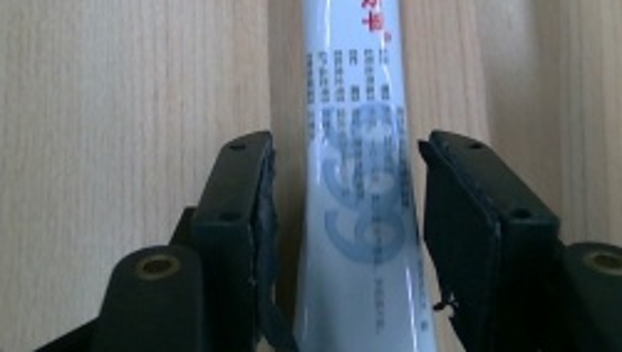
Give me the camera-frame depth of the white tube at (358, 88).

4.1 in

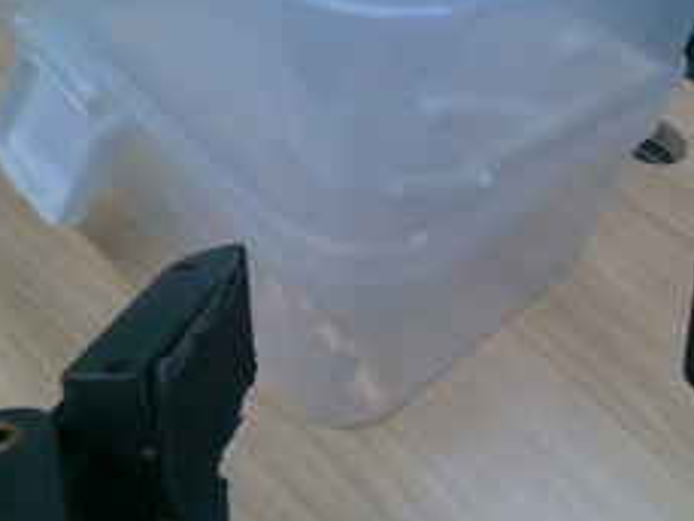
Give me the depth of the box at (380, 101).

5.8 in

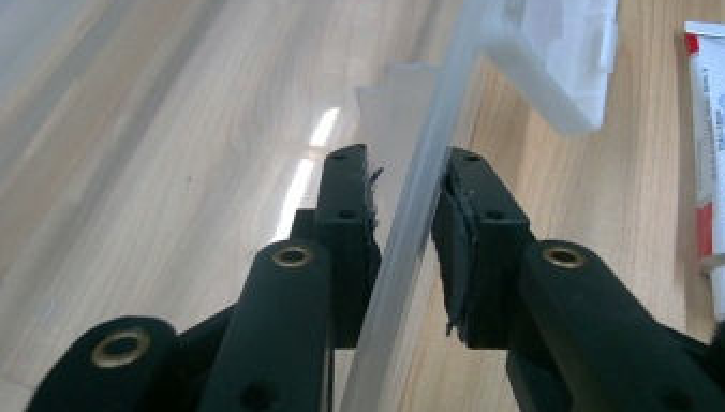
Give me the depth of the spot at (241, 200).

8.0 in

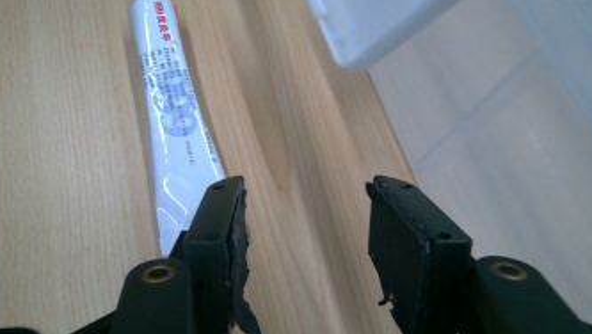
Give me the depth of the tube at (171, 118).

6.3 in

